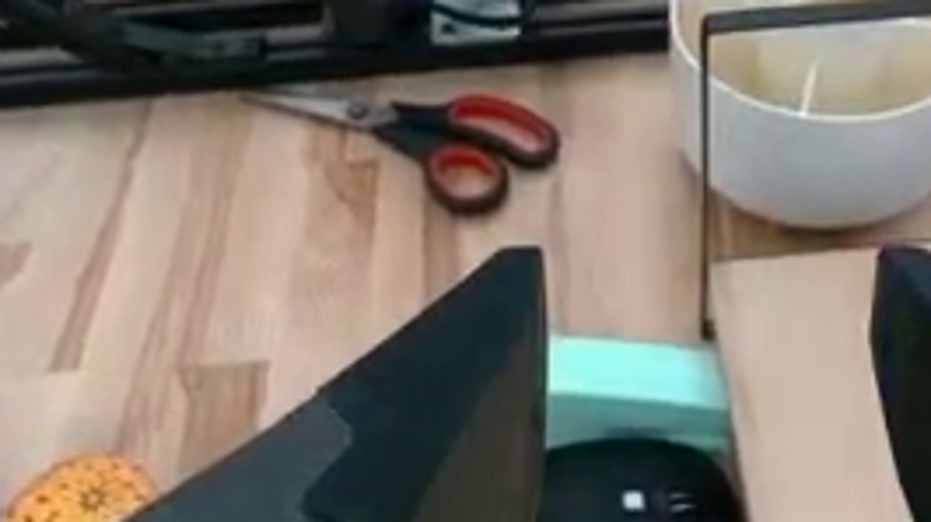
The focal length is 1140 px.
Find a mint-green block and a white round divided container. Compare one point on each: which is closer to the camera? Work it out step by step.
Mint-green block: pixel (631, 387), depth ~ 45.4 cm
White round divided container: pixel (855, 145), depth ~ 51.5 cm
Comparison: 45.4 < 51.5
Closer: mint-green block
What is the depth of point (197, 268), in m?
0.57
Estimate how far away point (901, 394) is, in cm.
9.8
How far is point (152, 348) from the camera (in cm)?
53.5
